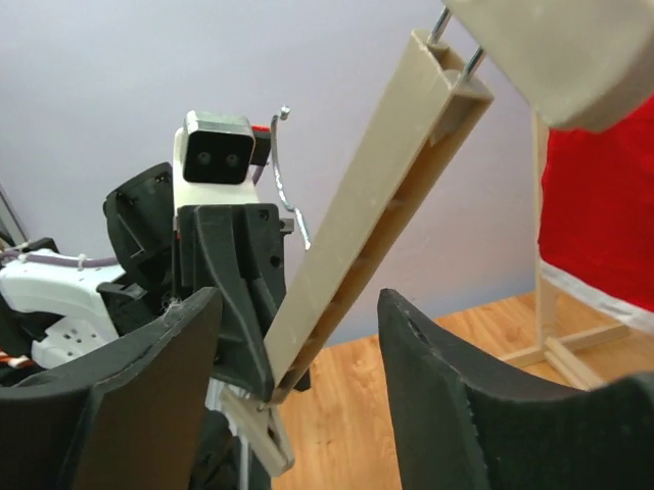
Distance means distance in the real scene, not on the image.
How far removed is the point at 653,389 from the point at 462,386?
0.126 ft

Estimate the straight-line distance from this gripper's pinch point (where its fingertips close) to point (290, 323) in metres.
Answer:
0.040

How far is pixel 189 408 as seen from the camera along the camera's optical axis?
0.112m

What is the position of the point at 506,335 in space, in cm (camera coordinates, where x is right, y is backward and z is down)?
(30.6, -75.7, 15.5)

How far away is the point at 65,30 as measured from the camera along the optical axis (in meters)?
0.608

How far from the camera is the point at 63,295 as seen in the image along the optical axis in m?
0.437

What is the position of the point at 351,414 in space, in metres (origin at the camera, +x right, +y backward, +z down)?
(0.036, -0.671, 0.259)

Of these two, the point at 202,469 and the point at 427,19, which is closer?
the point at 202,469

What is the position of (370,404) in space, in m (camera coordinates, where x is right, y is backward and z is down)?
(0.067, -0.682, 0.248)

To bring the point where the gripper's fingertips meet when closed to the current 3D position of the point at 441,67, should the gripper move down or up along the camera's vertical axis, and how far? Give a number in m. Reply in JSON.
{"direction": "up", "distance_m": 0.059}

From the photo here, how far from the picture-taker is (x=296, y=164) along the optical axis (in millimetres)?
726

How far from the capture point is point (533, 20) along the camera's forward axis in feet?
0.269

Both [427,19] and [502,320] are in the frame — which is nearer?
[427,19]

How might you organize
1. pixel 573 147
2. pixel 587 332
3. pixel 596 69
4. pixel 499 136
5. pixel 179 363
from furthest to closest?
1. pixel 499 136
2. pixel 587 332
3. pixel 573 147
4. pixel 179 363
5. pixel 596 69

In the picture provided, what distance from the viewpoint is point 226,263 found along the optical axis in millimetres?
250

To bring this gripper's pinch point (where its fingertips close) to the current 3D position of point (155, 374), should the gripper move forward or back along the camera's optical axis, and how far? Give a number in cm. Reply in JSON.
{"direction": "back", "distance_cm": 6.0}

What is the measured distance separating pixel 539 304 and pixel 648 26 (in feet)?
2.116

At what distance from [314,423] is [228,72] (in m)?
0.549

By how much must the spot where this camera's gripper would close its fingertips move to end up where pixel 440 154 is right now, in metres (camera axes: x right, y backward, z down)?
(0.038, 0.038, -0.041)

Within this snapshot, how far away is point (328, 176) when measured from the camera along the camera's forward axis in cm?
74.0

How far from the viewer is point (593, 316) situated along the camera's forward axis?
29.62 inches

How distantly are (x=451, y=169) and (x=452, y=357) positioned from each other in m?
0.724

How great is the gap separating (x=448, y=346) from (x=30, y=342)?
0.568 meters

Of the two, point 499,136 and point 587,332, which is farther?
point 499,136

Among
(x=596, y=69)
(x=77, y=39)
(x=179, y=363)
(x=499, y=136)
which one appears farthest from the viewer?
(x=499, y=136)

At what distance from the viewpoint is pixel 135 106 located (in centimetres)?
65.9

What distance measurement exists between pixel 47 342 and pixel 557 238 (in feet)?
1.841
